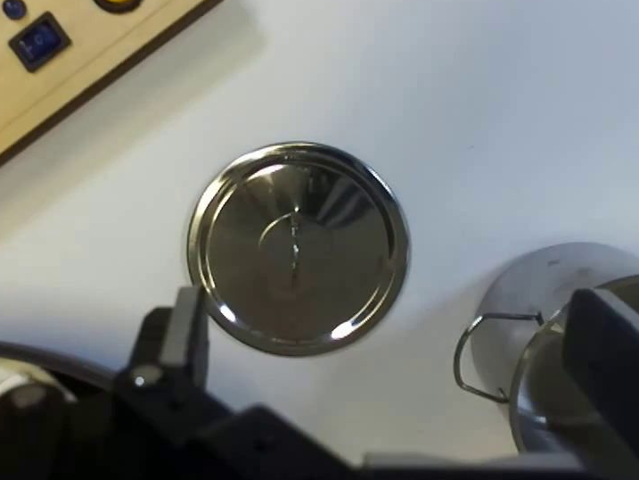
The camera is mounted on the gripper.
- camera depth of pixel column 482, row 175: 29 centimeters
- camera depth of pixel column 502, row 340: 27 centimeters
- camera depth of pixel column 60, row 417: 10 centimeters
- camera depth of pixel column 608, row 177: 30 centimeters
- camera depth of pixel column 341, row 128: 29 centimeters
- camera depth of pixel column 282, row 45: 28 centimeters
